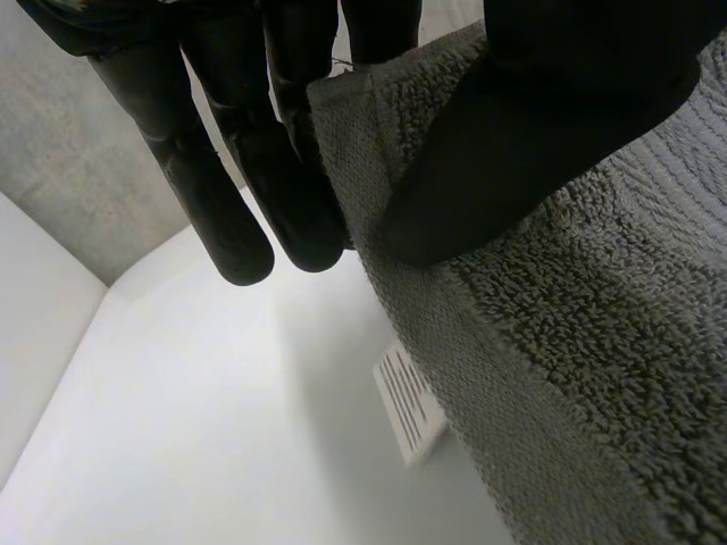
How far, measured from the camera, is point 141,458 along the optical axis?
23.2 centimetres

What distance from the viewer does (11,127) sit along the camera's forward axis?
1.593ft

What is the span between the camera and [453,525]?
0.396 feet

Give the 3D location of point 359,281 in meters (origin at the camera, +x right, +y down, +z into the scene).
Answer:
(-0.003, 0.003, 0.244)

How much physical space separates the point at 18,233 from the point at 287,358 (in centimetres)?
42.9

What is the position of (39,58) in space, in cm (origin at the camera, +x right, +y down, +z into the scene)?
(-34.4, -23.0, 46.7)

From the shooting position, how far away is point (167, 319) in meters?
0.360

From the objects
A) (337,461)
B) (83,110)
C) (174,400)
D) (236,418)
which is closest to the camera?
(337,461)

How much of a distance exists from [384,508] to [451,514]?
2.3 cm

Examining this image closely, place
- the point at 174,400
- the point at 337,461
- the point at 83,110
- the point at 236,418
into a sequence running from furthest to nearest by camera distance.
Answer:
the point at 83,110
the point at 174,400
the point at 236,418
the point at 337,461

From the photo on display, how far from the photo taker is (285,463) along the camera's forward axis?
0.173 meters

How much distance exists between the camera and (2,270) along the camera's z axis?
426 mm

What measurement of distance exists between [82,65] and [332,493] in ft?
1.758

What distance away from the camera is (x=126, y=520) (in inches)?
7.90

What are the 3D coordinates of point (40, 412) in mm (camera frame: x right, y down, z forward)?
(-265, 112, 362)

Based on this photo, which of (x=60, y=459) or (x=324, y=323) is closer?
(x=324, y=323)

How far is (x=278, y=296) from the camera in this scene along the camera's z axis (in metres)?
0.283

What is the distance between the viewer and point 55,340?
1.407 ft

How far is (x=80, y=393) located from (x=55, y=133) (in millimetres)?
320

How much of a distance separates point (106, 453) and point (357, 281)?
17.7cm

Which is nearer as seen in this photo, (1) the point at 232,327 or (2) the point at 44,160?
(1) the point at 232,327

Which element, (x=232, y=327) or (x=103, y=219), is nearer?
(x=232, y=327)
